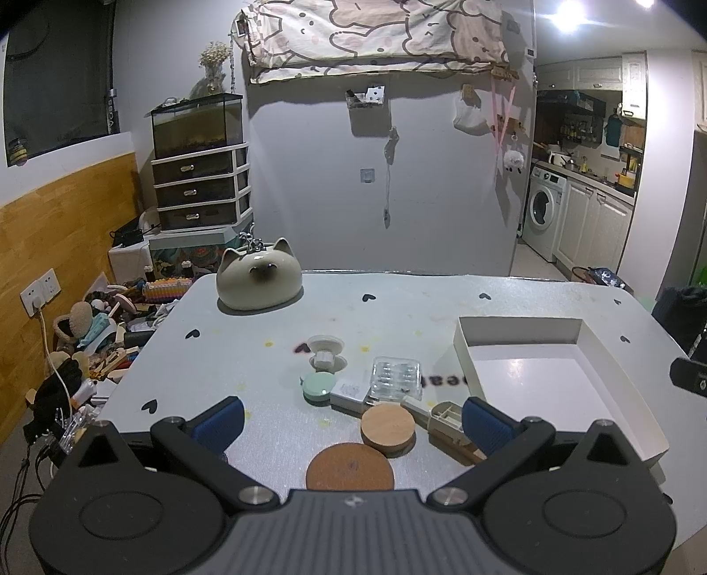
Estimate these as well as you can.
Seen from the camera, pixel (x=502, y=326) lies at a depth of 20.6 inches.
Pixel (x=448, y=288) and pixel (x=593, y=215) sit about 82.5 inches from each other.
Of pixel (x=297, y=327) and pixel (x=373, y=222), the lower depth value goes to pixel (x=297, y=327).
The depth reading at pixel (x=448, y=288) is 27.5 inches.
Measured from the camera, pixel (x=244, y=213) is 45.0 inches away.
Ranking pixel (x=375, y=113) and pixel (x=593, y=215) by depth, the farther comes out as pixel (x=593, y=215).
